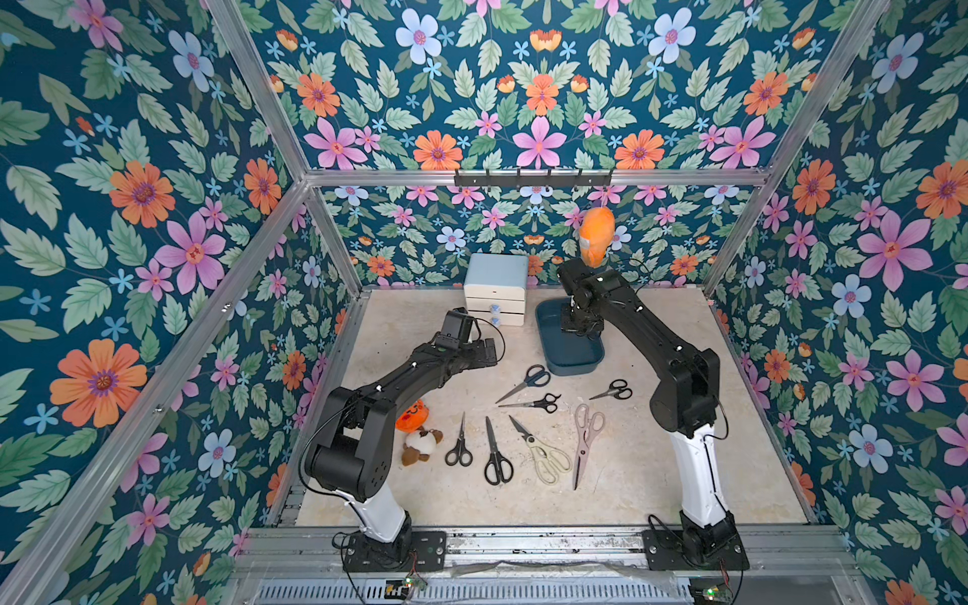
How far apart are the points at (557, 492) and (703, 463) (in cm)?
33.9
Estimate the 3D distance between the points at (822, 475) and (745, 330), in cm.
40.9
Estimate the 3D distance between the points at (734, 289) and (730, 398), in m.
0.352
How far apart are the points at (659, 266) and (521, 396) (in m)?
0.639
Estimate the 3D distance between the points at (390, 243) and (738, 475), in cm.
111.0
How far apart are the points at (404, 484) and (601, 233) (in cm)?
78.8
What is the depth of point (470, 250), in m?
1.154
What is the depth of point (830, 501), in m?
0.800
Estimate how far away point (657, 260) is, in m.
1.191
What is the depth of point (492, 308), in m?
1.064
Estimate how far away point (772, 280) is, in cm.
97.4
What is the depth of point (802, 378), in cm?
88.3
